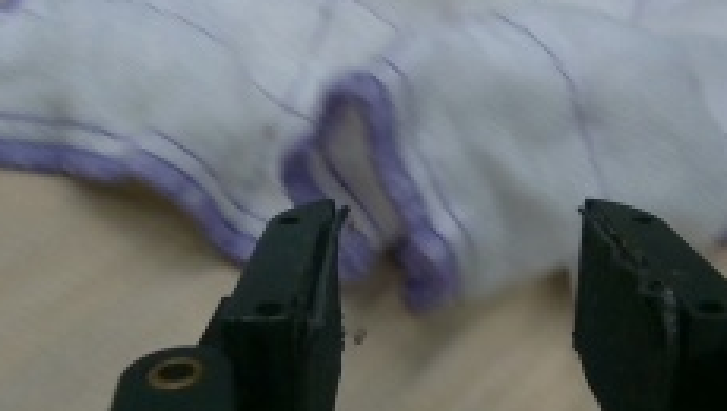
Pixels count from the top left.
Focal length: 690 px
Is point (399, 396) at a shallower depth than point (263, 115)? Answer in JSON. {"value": true}
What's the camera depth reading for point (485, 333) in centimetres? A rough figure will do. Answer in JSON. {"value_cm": 15}
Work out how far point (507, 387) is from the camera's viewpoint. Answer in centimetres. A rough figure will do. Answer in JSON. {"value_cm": 15}
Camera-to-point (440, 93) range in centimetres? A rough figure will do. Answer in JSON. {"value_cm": 14}
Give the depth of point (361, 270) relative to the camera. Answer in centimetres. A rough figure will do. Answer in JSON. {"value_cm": 16}
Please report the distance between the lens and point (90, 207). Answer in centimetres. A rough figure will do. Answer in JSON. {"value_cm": 16}
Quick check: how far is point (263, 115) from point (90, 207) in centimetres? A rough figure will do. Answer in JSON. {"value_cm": 5}
